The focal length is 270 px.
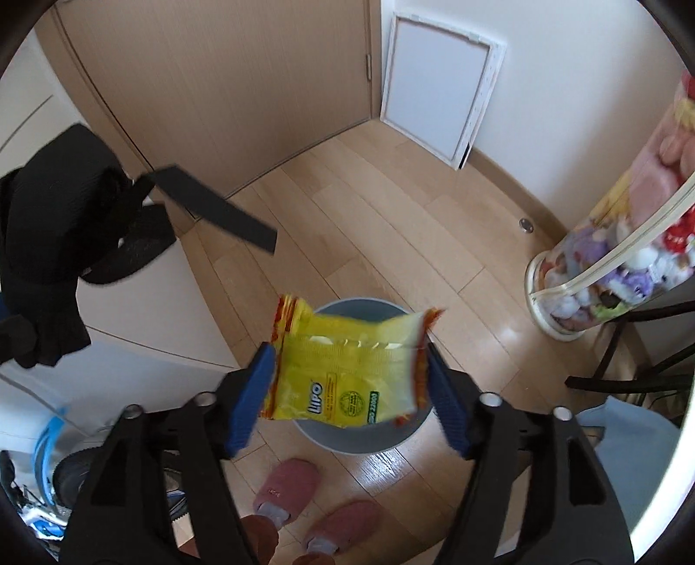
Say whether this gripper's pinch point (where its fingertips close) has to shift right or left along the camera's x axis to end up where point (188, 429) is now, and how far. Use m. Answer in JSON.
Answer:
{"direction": "left", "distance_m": 0.046}

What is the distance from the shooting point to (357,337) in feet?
0.360

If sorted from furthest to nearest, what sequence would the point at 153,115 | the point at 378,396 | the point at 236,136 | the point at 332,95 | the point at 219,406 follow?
1. the point at 332,95
2. the point at 236,136
3. the point at 153,115
4. the point at 378,396
5. the point at 219,406

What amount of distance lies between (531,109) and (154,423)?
0.862 meters

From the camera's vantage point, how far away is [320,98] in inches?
28.56

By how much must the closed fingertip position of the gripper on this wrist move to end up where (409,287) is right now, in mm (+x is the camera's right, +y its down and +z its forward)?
(156, -16, 533)

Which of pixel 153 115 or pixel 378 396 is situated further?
pixel 153 115

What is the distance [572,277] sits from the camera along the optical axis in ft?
1.471

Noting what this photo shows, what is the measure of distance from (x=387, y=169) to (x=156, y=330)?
2.576 ft

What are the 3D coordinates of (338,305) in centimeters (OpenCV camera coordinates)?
(-1.2, 3.7, 37.8)

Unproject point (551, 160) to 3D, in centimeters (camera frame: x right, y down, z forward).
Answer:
(58.0, -33.7, 53.6)

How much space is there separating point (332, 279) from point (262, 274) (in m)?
0.196

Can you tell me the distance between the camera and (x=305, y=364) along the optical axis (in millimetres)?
109

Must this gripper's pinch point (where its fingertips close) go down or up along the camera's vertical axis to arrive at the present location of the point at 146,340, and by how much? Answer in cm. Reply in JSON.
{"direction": "down", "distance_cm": 5.6}

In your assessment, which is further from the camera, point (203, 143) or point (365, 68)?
point (365, 68)

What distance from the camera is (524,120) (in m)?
0.526

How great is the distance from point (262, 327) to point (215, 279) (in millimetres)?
213

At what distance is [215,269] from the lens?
0.721 meters

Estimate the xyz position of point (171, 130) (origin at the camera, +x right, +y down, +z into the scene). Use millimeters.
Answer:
(-458, -389, 503)

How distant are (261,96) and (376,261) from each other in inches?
22.91

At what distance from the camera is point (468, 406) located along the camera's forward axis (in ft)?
0.231

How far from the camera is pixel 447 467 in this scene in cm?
48.2

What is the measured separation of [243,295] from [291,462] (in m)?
0.447

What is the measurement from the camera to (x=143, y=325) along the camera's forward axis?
0.327m

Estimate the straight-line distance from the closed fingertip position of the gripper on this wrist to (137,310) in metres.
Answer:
0.400

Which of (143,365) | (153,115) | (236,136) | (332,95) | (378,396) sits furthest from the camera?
(332,95)
